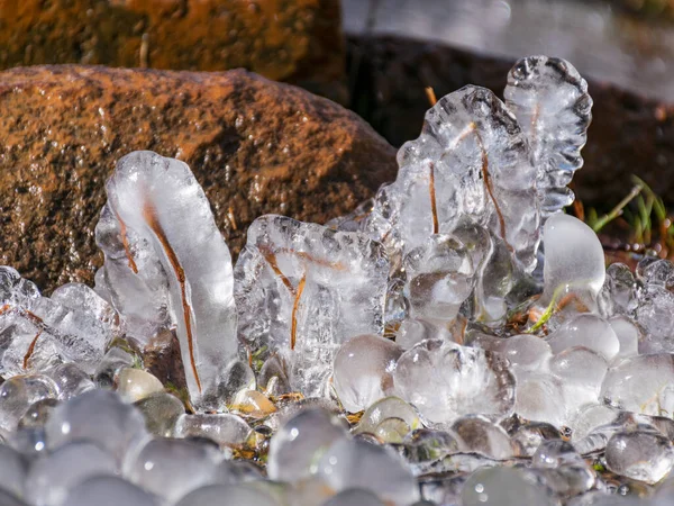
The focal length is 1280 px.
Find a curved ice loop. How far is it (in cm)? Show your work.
Location: (171, 267)
Opposite edges: (130, 154), (220, 406)
Span in pixels = √((220 - 130)² + (406 - 154)²) = 268 px
Actual span ≈ 8.3 cm
Distance from the camera = focal length × actual span / span in pixels = 1280 × 8.3 / 268 = 39.6 cm
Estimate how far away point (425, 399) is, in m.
0.36
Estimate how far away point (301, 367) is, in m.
0.41
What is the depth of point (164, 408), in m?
0.36
